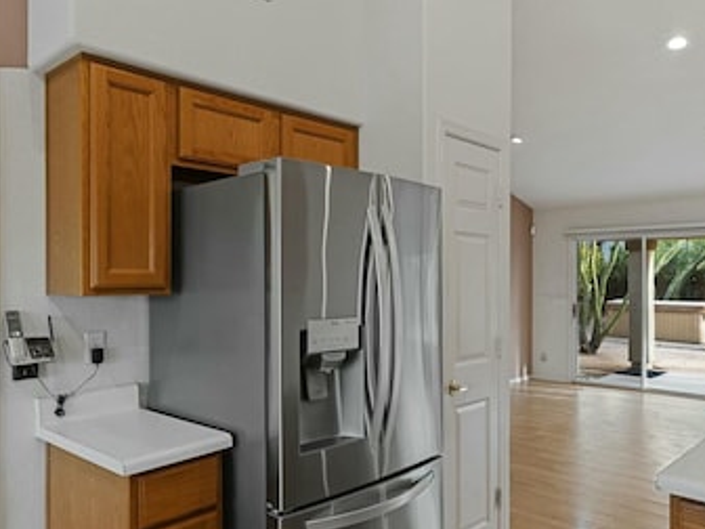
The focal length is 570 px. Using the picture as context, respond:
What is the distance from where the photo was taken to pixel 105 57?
1928mm

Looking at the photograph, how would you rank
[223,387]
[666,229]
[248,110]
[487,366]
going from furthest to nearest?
[666,229], [487,366], [248,110], [223,387]

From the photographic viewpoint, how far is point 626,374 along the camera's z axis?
7543 millimetres

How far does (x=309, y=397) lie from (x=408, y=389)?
46cm

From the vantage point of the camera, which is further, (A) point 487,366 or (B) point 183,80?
(A) point 487,366

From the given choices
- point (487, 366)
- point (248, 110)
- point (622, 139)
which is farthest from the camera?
point (622, 139)

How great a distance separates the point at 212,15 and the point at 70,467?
1.70 meters

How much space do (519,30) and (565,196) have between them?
11.9 feet

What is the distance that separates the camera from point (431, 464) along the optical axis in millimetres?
2196

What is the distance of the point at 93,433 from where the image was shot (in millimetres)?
1905

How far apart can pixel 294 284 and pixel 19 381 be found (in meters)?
1.08

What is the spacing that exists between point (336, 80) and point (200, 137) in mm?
785

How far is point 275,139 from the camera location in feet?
8.02

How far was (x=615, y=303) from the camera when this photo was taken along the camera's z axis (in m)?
7.62

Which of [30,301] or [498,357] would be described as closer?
[30,301]

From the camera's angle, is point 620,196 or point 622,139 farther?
point 620,196

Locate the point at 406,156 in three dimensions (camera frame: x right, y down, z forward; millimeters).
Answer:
(246, -486, 2560)

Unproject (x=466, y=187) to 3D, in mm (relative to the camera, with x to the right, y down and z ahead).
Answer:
(551, -364, 2703)

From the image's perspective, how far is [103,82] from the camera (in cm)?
192

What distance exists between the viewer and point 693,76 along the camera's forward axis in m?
4.47

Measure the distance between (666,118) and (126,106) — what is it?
16.1 ft

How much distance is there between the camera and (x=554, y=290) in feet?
26.3

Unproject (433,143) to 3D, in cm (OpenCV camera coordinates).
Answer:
(36, -54, 253)
